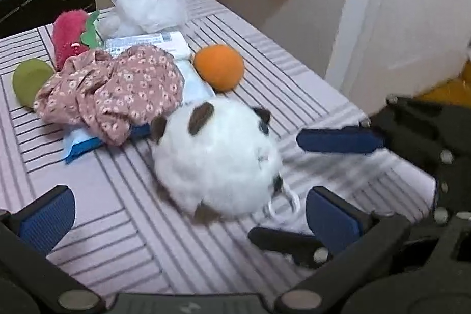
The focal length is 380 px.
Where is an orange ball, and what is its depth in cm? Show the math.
Pixel: (218, 63)
Endpoints: (203, 48), (238, 83)
Apparent size = √((238 - 203)² + (83 - 48)²) = 49 px
Real size ≈ 4.3 cm
Distance from the camera = focal length · real size / apparent size = 380 · 4.3 / 49 = 33.3 cm
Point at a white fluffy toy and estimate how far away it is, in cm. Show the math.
Pixel: (215, 155)
Endpoints: (157, 178), (278, 149)
Apparent size = √((278 - 157)² + (178 - 149)²) = 124 px
Real size ≈ 7.4 cm
Distance from the camera = focal length · real size / apparent size = 380 · 7.4 / 124 = 22.7 cm
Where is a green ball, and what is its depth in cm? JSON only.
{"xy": [31, 73], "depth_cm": 30.0}
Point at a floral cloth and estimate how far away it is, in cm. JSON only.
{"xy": [100, 91], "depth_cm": 24.8}
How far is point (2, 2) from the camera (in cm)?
78.5
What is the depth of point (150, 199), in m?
0.25
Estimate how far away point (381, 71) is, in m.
1.10
